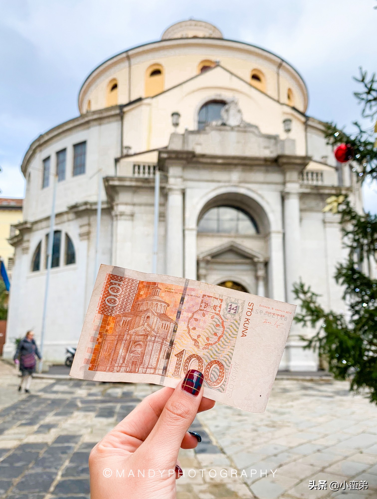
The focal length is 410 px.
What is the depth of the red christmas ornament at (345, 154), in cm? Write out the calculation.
Opposite edges: (333, 153), (353, 153)
Physical size ≈ 25.4 cm
Apparent size = 353 - 333 = 20 px
Distance = focal length × physical size / apparent size = 410 × 25.4 / 20 = 520.7 cm
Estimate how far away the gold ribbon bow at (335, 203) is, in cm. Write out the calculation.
Opposite edges: (343, 194), (333, 213)
Physical size ≈ 29.0 cm
Apparent size = √((343 - 333)² + (213 - 194)²) = 21 px
Distance = focal length × physical size / apparent size = 410 × 29.0 / 21 = 566.2 cm
